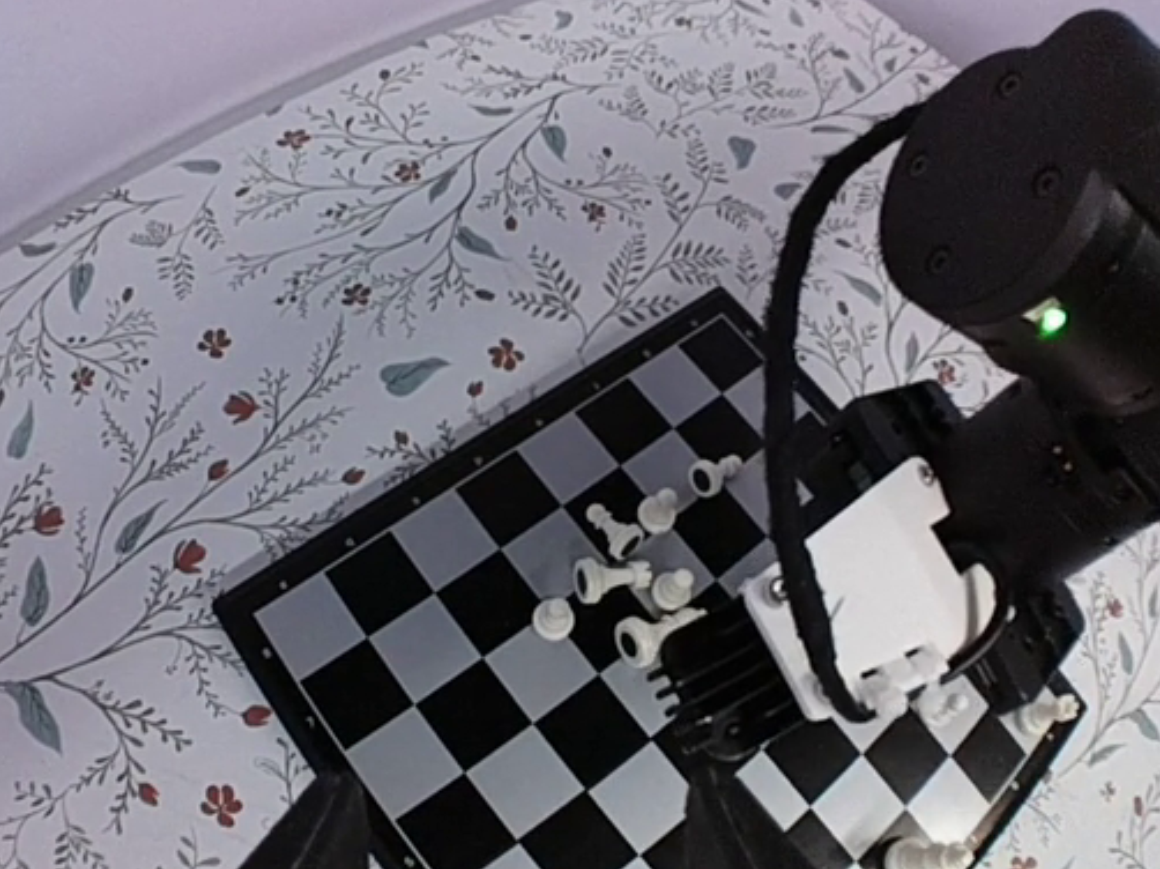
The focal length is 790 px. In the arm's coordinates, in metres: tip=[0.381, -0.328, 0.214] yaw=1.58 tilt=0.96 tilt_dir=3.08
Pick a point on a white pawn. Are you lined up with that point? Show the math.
White pawn: at (595, 578)
Where the gripper would land if lowered straight down: (473, 816)
Offset right in the picture ~ 0.043 m
Offset up in the picture ~ 0.089 m
Picture right, in the arm's axes = (cos(yaw), sin(yaw)) = (cos(1.58), sin(1.58)) = (-0.009, 1.000)
Picture up, in the arm's axes = (-sin(yaw), cos(yaw)) = (-1.000, -0.009)
Move = offset right * picture right + offset up * picture up = 0.043 * (-0.009, 1.000) + 0.089 * (-1.000, -0.009) = (-0.089, 0.042) m
Goal = tip + move = (0.381, -0.328) + (-0.089, 0.042) = (0.292, -0.286) m
Length of the move = sqrt((-0.089)**2 + 0.042**2) = 0.098 m
Lined up (within 0.02 m)? 0.098 >= 0.02, so no
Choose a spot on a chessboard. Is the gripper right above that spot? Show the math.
Chessboard: at (518, 763)
Where the gripper would land if lowered straight down: (473, 816)
Offset right in the picture ~ 0.016 m
Offset up in the picture ~ 0.021 m
Picture right, in the arm's axes = (cos(yaw), sin(yaw)) = (cos(1.58), sin(1.58)) = (-0.009, 1.000)
Picture up, in the arm's axes = (-sin(yaw), cos(yaw)) = (-1.000, -0.009)
Move = offset right * picture right + offset up * picture up = 0.016 * (-0.009, 1.000) + 0.021 * (-1.000, -0.009) = (-0.021, 0.016) m
Goal = tip + move = (0.381, -0.328) + (-0.021, 0.016) = (0.360, -0.312) m
Length of the move = sqrt((-0.021)**2 + 0.016**2) = 0.026 m
Lined up (within 0.02 m)? 0.026 >= 0.02, so no
